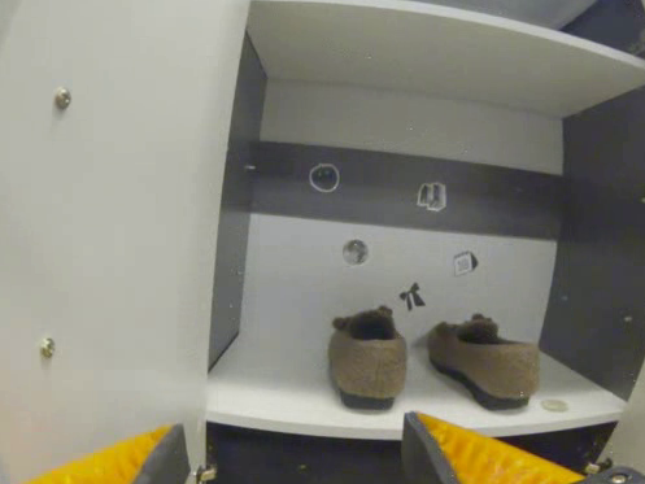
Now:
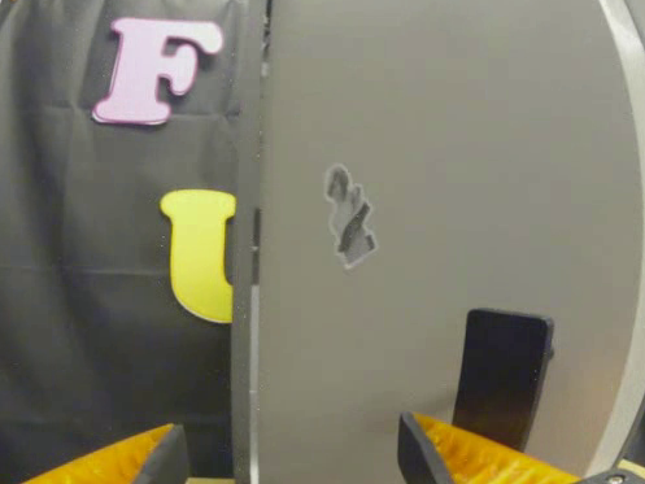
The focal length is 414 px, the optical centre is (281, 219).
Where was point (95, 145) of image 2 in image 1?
hidden
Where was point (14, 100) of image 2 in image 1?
hidden
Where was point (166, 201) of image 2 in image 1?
hidden
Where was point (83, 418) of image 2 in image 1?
hidden
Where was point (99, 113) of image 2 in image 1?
hidden
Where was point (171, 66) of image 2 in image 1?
hidden
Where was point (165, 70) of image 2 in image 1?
hidden
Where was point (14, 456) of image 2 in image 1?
hidden
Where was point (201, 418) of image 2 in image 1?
hidden
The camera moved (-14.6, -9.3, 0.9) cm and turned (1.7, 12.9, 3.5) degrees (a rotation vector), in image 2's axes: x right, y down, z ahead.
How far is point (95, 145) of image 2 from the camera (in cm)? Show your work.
Match in image 1: hidden, so can't triangulate
Depth by eye ≈ 86.7 cm
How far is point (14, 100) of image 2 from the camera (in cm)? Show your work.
Match in image 1: hidden, so can't triangulate
Depth by eye ≈ 81.8 cm
